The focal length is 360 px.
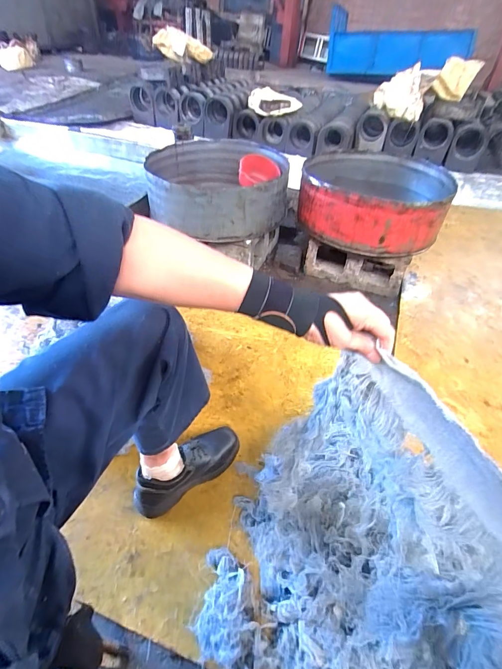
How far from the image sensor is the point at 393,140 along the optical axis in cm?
242.0

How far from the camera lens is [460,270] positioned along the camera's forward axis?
153.7cm

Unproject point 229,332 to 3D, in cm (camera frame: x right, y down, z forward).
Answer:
(-7.2, -0.7, 119.0)

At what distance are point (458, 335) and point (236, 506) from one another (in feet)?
3.057

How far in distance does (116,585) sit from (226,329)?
746mm

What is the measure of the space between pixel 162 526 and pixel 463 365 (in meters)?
0.992

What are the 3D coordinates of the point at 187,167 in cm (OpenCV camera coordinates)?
(-29.3, -76.3, 163.1)

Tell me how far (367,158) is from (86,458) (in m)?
1.545

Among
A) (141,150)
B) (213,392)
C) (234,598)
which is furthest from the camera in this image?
(141,150)

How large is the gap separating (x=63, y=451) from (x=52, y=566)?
5.24 inches

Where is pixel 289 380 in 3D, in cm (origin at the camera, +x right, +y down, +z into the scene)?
(11.7, 13.8, 108.1)

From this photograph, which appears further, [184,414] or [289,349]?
[289,349]

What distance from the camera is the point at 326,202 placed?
123.2cm

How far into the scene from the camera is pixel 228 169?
64.25 inches

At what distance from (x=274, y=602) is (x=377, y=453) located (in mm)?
436

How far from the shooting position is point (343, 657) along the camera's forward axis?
0.531 meters

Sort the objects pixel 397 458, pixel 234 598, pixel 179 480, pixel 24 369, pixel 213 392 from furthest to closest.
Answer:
pixel 213 392 → pixel 179 480 → pixel 234 598 → pixel 24 369 → pixel 397 458

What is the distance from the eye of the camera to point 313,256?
142.1 centimetres

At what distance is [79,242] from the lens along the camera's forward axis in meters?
0.297

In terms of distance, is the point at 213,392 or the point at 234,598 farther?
the point at 213,392

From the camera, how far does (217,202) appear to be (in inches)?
48.75

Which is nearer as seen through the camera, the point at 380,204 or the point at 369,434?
the point at 369,434

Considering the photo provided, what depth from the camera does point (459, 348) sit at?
46.12 inches
